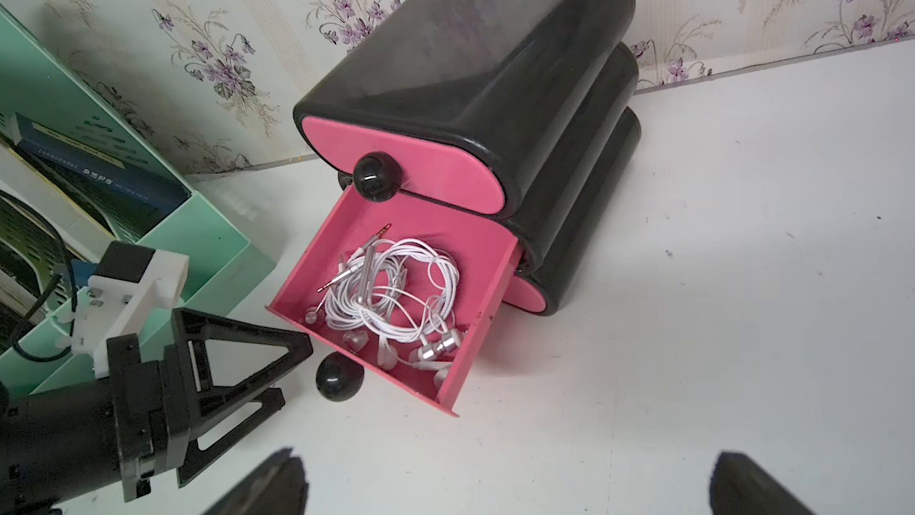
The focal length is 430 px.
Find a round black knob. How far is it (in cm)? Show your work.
Position in the image: (378, 174)
Opposite edges: (357, 191), (396, 162)
Span in pixels = √((396 − 357)² + (191 − 162)²) = 49 px
Real span ≈ 3.0 cm
Distance from the camera = focal length × real span / span in pixels = 430 × 3.0 / 49 = 26.3 cm
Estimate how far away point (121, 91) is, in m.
0.60
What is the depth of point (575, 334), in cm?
34.1
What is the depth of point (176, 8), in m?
0.51
